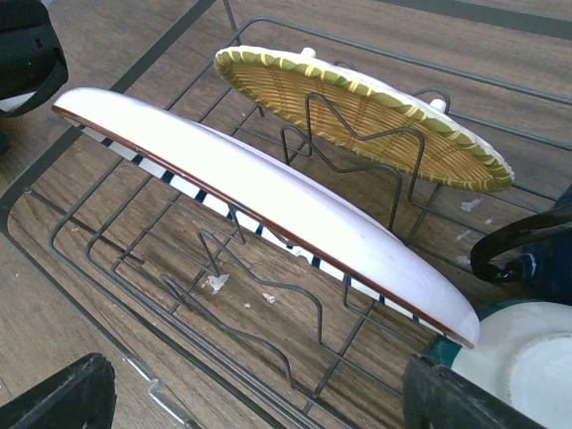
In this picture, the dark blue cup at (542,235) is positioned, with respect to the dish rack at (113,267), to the right.
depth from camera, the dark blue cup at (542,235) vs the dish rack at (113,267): closer
